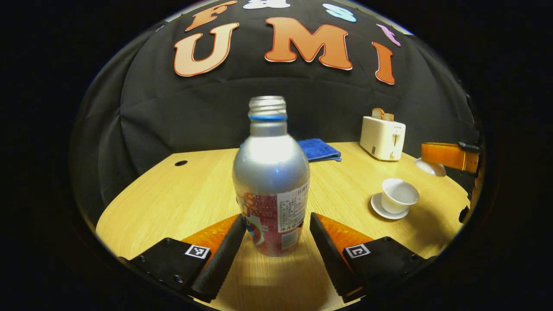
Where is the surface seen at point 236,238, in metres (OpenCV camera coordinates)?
(-0.036, 0.083, 0.101)

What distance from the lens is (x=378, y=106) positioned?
40.6cm

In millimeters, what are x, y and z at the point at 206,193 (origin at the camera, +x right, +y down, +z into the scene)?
(-136, 78, 237)

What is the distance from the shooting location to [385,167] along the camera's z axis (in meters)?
0.281

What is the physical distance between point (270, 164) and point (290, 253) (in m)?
0.130

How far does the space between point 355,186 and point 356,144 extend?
288 millimetres

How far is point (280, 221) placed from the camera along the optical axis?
0.297 feet

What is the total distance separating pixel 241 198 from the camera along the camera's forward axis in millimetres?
92

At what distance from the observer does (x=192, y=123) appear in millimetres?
377

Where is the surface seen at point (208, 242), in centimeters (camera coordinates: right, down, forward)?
(-5.2, 7.4, 7.8)

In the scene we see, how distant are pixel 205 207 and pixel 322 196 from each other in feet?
0.656

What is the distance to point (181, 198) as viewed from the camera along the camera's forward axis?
8.73 inches

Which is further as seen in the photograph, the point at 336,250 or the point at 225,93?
the point at 225,93

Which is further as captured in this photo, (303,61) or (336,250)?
(303,61)

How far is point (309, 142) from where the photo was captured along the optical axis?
1.289 ft

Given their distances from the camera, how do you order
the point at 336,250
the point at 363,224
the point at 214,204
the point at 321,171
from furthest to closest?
1. the point at 321,171
2. the point at 214,204
3. the point at 363,224
4. the point at 336,250

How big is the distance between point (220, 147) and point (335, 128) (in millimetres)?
394

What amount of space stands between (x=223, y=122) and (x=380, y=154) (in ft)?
1.583

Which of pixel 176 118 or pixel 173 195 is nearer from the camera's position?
pixel 173 195

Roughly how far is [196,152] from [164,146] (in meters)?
0.145

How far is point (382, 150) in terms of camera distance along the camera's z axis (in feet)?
0.998

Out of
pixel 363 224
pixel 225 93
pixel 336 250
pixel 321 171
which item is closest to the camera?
pixel 336 250

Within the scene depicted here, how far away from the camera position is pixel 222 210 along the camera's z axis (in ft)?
0.648
